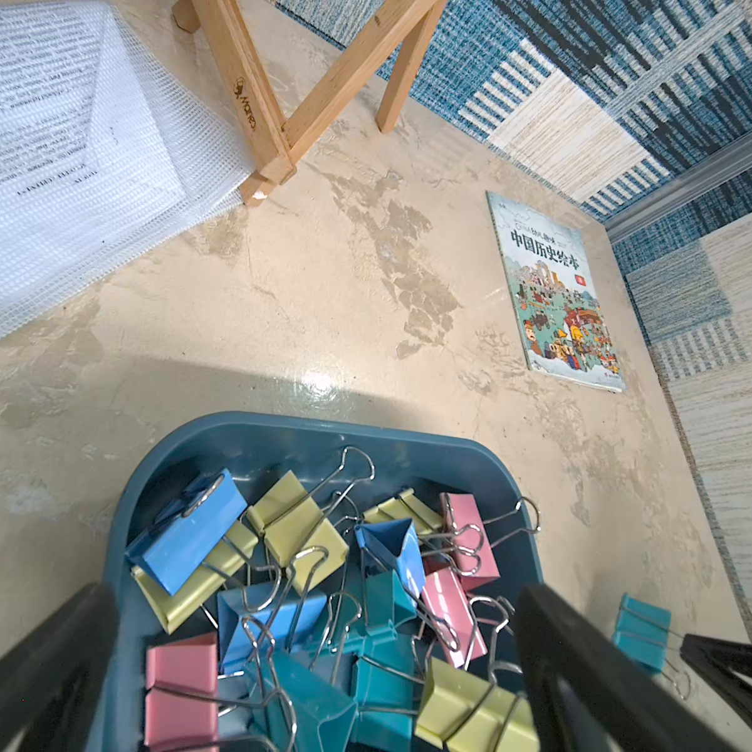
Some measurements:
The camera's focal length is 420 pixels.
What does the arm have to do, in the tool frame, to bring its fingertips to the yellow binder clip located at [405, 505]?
The gripper should go 5.6 cm to the right, 11.6 cm down and 14.7 cm forward.

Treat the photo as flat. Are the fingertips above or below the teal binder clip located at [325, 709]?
The fingertips appear above the teal binder clip located at [325, 709] in the photo.

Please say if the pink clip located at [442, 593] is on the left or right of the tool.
I'm going with right.

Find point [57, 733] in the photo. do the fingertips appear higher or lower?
In the photo, the fingertips appear higher than point [57, 733].

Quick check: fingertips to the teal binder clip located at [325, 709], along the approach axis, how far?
3.2 cm in the pointing direction.

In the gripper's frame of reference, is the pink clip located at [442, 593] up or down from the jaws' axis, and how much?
The TCP, moving up or down in gripper coordinates to center on the pink clip located at [442, 593], needs to go 13.5 cm down.

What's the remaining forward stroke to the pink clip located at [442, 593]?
10.0 cm from the fingertips.

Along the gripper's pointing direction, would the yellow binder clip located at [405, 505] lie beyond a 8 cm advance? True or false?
True.

